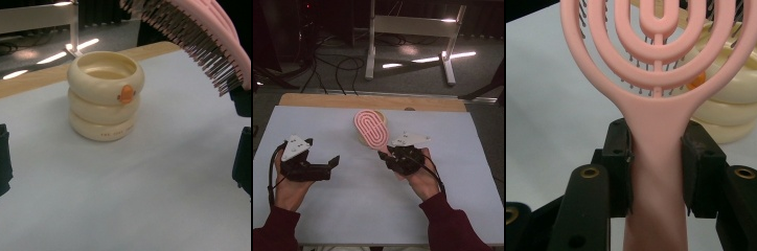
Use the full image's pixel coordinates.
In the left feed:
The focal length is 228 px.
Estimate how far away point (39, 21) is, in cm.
164.1
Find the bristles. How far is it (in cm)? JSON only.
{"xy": [194, 43], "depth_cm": 16.1}
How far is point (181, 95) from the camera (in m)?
0.431
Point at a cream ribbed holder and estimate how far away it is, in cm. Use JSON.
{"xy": [106, 94], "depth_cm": 26.9}
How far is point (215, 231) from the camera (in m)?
0.240
